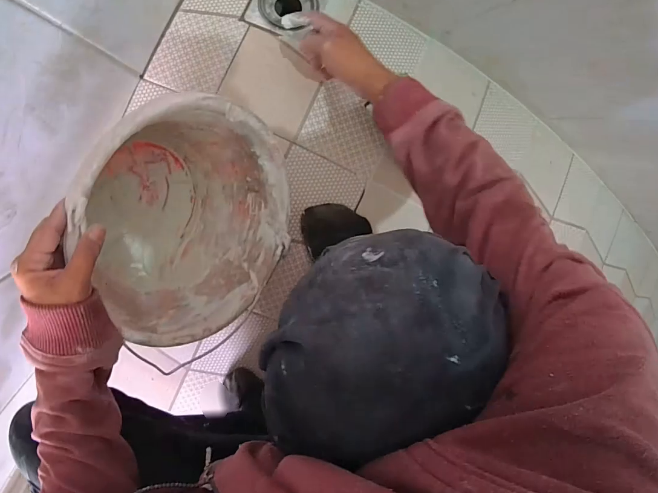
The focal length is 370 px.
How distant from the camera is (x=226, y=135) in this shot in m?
0.377

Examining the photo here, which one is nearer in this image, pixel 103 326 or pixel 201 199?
pixel 103 326

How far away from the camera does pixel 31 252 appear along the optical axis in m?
0.221

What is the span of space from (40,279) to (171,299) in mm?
194

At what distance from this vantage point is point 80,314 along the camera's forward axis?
23.0 cm

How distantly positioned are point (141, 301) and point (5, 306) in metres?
0.167

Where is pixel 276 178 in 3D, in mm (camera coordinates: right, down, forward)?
(-56, -74, 395)

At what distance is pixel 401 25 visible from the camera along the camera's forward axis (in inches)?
19.16

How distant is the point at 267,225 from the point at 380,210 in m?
0.196

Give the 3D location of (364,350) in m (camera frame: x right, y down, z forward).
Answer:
(0.015, 0.041, 0.144)

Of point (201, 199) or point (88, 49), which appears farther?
point (201, 199)

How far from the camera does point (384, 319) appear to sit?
0.147 m

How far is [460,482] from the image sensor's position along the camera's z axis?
107mm

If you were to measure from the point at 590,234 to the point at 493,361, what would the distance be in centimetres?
72.3

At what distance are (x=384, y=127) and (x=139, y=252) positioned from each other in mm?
332

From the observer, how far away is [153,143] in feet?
1.376

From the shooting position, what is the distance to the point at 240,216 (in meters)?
0.442

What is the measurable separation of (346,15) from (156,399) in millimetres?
688

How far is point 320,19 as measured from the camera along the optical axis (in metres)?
0.365

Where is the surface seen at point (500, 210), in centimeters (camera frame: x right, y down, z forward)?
(13.8, -2.6, 27.5)
